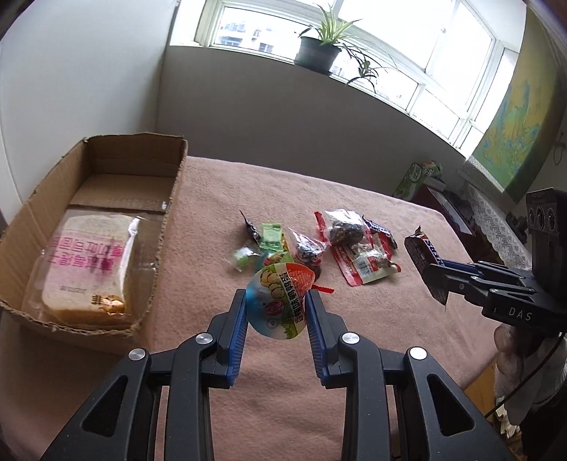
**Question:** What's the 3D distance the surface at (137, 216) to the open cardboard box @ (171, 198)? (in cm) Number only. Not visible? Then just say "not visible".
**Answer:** 8.6

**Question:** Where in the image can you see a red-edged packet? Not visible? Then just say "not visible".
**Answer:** (366, 265)

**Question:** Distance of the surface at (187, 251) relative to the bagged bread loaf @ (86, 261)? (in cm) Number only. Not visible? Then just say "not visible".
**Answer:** 10.8

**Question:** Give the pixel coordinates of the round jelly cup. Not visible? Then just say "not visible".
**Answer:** (280, 300)

